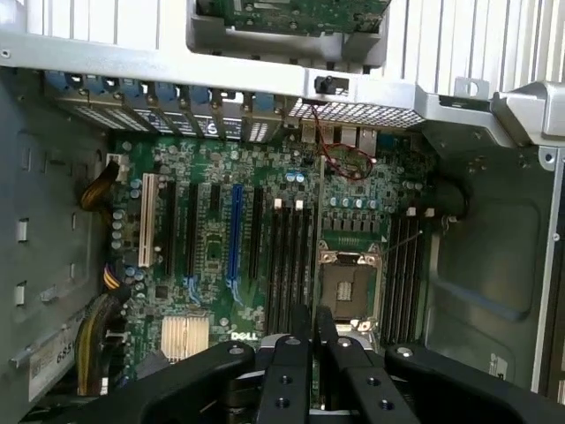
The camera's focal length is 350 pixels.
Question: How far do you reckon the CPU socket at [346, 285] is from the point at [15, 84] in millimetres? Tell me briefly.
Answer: Straight line: 307 mm.

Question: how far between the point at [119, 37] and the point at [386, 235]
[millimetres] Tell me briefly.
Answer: 331 mm

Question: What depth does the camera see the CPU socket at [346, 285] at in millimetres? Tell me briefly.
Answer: The CPU socket at [346, 285] sits about 357 mm away.

